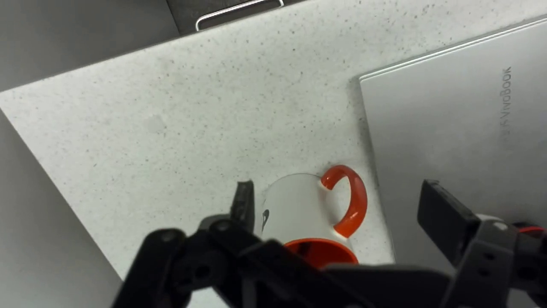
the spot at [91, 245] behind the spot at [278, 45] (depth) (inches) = 6.9
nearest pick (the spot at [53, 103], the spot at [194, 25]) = spot at [53, 103]
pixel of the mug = [295, 205]
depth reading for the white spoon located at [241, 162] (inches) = No white spoon in view.
